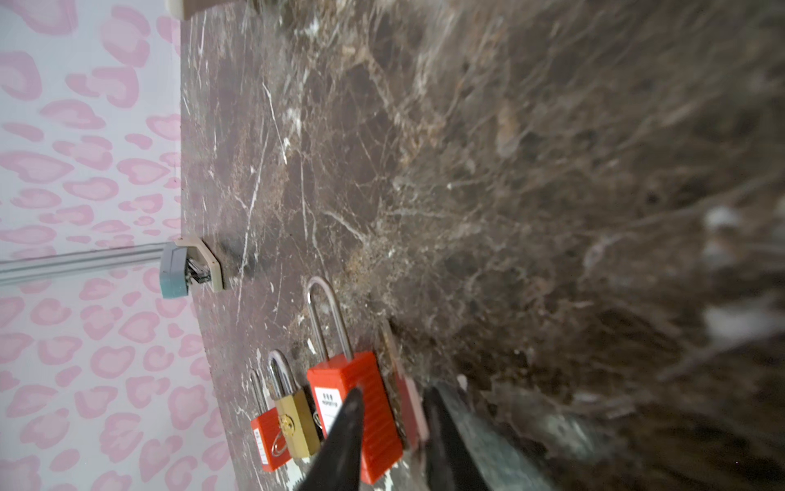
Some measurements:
The sideways correction needed to align the end effector with the steel shackle at (317, 280) is 3.9 cm left.
The sideways correction needed to align the end effector with the orange padlock at (344, 372) is 1.9 cm left.
The orange padlock at (344, 372) lies at roughly 11.9 cm from the camera.
In end-effector coordinates, the vertical delta from the gripper's pointing axis to the steel shackle at (317, 280) is 0.3 cm up.
Measured along the approach axis, the fingertips are short of the steel shackle at (317, 280) by 6.8 cm.
